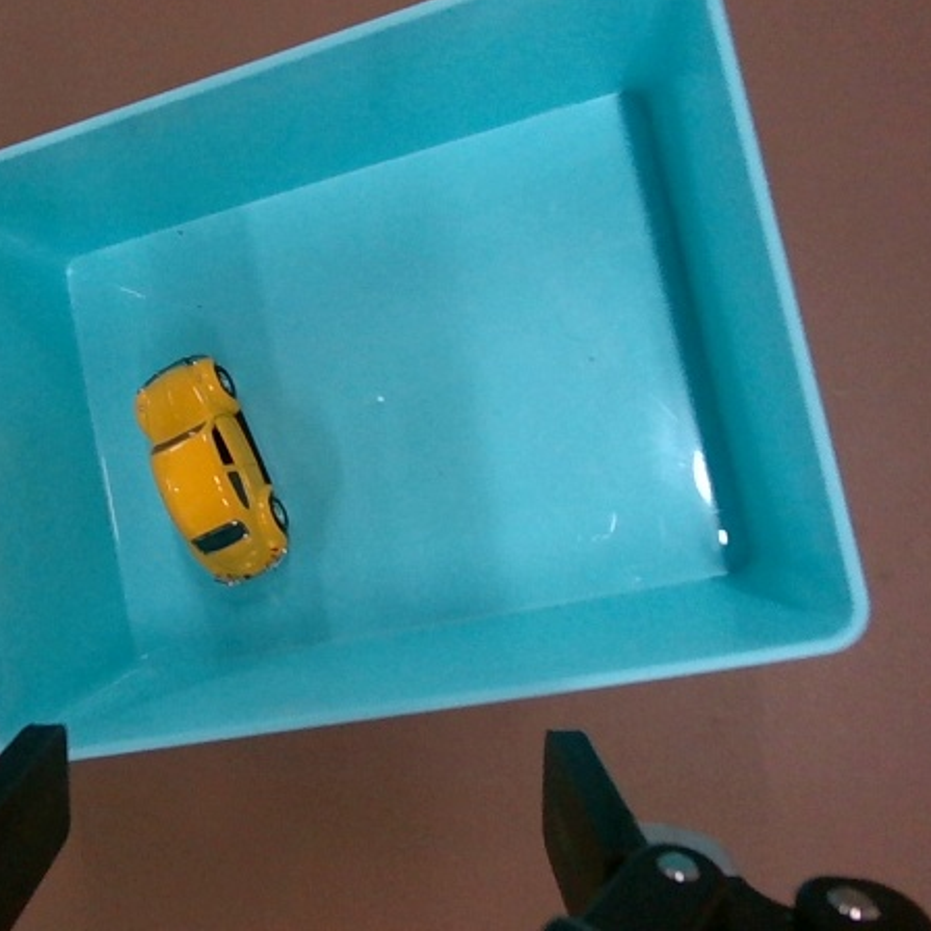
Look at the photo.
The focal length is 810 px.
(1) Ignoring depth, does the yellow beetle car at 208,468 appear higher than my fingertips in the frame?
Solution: yes
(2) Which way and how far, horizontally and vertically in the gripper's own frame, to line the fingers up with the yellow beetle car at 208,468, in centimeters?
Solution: left by 5.7 cm / up by 3.3 cm
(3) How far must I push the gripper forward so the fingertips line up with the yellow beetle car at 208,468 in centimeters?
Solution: approximately 19.6 cm
